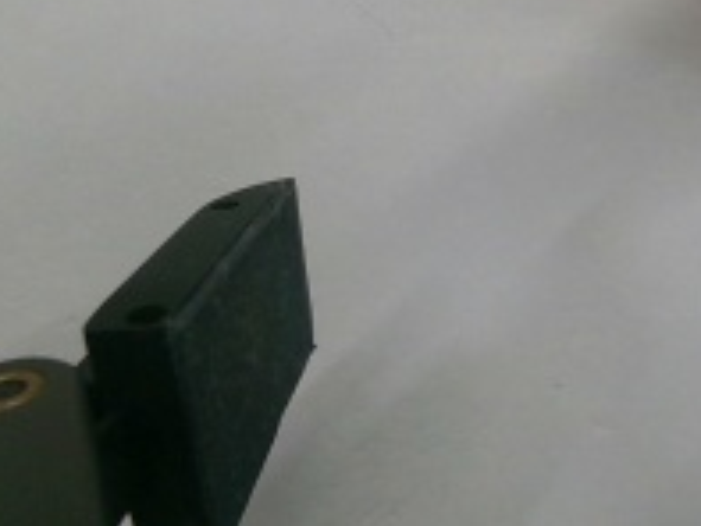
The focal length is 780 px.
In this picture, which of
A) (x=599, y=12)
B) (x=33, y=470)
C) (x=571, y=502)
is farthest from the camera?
(x=599, y=12)

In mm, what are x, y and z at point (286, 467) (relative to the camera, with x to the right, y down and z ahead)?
(-9, 31, 123)

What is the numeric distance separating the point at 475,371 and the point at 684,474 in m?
0.039

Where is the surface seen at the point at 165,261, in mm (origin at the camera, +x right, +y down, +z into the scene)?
(-18, 0, 83)

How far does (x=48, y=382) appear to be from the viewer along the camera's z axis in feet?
0.246

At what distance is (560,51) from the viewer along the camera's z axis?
6.61 inches

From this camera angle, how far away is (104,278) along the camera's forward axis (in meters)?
0.139

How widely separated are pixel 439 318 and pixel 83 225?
6.4cm

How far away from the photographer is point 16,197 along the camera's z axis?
14.8 cm

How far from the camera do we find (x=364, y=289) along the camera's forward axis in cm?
13.8

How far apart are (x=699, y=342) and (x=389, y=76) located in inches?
3.26

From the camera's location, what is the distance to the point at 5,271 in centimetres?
14.0

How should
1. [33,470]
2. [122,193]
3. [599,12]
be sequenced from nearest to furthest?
1. [33,470]
2. [122,193]
3. [599,12]

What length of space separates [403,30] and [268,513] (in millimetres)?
105

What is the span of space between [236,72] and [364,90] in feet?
0.085

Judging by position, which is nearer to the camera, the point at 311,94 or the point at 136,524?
the point at 136,524

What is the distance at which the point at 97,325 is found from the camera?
0.074m

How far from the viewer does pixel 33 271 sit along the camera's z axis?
0.140 m

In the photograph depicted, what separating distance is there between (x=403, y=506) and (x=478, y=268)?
4.5 cm

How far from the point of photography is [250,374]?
3.40 inches

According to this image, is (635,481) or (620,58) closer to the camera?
(635,481)

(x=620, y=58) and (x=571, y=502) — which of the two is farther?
(x=620, y=58)

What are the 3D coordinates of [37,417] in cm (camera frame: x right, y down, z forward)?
(-2.6, 1.3, 7.1)
